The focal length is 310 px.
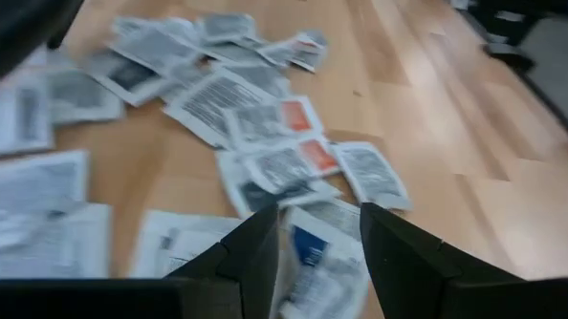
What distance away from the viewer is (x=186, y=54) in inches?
8.67

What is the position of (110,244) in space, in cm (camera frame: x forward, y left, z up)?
(12.7, 7.1, -3.5)

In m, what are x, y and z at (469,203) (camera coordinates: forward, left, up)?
(0.179, -0.110, -0.026)

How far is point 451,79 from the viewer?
0.290m

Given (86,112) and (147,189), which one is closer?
(147,189)

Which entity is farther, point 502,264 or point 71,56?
point 71,56

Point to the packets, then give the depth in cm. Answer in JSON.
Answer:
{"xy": [272, 154], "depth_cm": 17.1}

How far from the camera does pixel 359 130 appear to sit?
21.0 cm

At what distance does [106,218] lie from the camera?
0.134 meters

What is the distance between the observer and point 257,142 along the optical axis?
0.177 meters

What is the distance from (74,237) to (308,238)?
95 mm

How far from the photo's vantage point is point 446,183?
18.8cm

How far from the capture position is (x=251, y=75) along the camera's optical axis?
215 mm

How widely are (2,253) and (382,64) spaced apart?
0.285 meters

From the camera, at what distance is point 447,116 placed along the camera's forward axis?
0.244 metres

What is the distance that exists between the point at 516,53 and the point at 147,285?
0.440 meters

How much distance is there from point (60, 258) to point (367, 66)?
0.256 meters

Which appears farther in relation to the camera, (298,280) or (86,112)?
(86,112)
